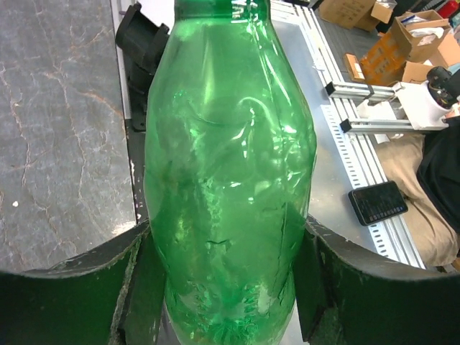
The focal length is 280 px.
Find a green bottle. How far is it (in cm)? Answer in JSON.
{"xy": [231, 143], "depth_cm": 8.2}
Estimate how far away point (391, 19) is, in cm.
258.3
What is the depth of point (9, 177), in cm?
38.2
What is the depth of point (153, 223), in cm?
10.2
